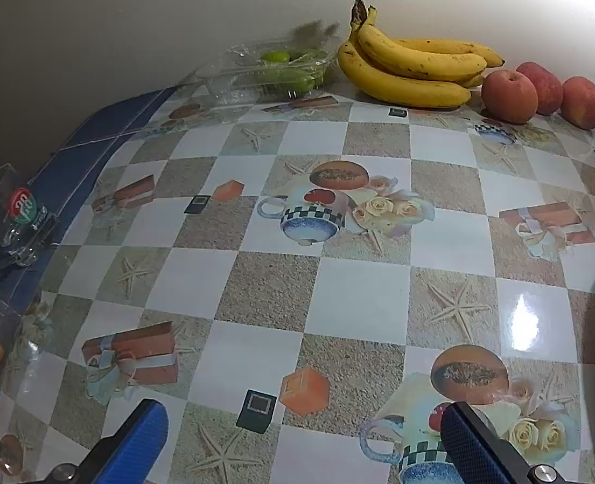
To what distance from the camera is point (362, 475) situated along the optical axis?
145 mm

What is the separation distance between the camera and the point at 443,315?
7.88 inches

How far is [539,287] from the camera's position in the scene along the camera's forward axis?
0.20 m

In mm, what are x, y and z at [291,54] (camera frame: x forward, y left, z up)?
(456, 11, 295)

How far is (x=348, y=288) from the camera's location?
22.5 centimetres

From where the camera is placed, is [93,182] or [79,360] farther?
[93,182]

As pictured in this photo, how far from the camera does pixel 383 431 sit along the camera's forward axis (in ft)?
0.52

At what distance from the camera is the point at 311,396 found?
0.590ft

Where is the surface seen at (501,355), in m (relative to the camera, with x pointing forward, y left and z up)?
(0.175, -0.132, -0.067)

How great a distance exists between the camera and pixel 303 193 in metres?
0.29

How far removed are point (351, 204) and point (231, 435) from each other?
7.81 inches

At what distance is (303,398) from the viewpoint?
0.591 feet

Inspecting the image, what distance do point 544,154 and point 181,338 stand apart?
40.7 centimetres

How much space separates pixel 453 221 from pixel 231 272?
0.593ft

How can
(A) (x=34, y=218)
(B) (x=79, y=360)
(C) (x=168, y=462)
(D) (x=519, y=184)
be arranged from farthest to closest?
(A) (x=34, y=218) > (D) (x=519, y=184) > (B) (x=79, y=360) > (C) (x=168, y=462)

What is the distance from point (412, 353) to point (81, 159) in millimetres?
555

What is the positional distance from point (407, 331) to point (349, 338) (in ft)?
0.13

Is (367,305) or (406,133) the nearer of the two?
(367,305)

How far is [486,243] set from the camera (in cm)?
23.0

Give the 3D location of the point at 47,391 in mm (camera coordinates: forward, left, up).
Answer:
(207, 224, -118)

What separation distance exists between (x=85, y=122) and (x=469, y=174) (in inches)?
28.52

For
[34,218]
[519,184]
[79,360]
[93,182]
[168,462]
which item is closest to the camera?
[168,462]

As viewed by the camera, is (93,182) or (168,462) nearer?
(168,462)
